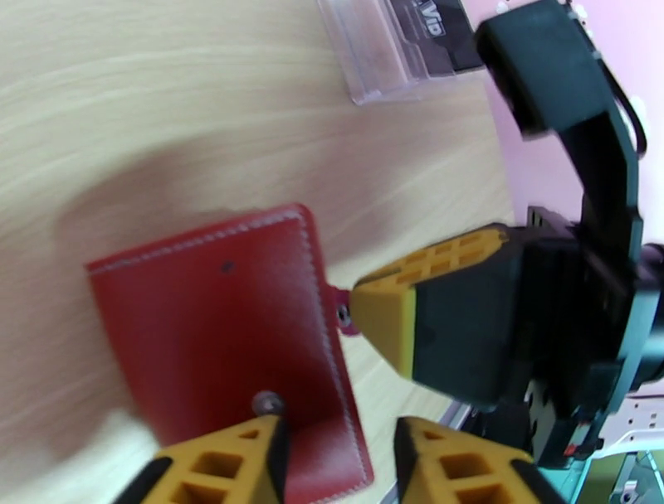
> In the gripper frame, how far must I translate up or down so I'm aligned with the dark credit card? Reply in plain English.
The gripper's vertical error to the dark credit card, expressed in its own frame, is 131 millimeters up.
> Please report the left/right offset of the dark credit card from the gripper. Reply in plain English.
With respect to the gripper tips, the lateral displacement of the dark credit card is 68 millimeters right.
> Please find the distance between the red stitched card holder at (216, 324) and the gripper's fingertips. Reply in plain English.
The distance from the fingertips to the red stitched card holder is 48 millimeters.
> how far is the dark credit card in front of gripper along the direction its pointing
Reply in plain English.
Depth-wise, along the approach, the dark credit card lies in front of the fingers by 188 millimeters.
